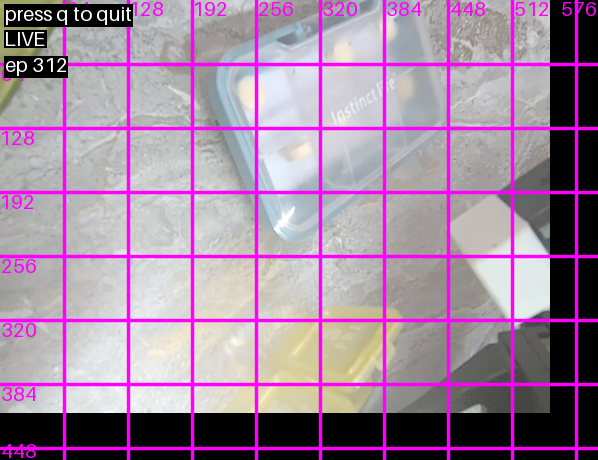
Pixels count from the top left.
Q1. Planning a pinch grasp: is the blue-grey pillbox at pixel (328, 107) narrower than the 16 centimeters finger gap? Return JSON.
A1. {"result": true}

